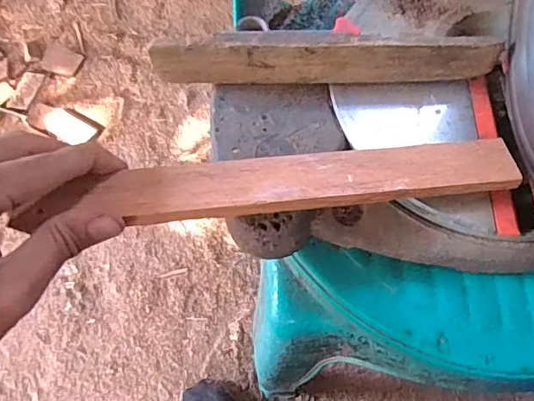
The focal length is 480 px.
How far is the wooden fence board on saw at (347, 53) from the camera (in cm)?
30.9
